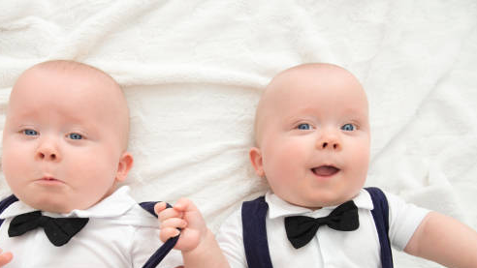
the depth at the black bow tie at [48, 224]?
Roughly 60.6 centimeters.
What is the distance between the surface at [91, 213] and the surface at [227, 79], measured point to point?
Roughly 21.8 centimeters.
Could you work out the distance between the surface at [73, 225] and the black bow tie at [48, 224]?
Roughly 2.4 centimeters.
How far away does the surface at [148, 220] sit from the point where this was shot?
Roughly 63.5 centimeters.
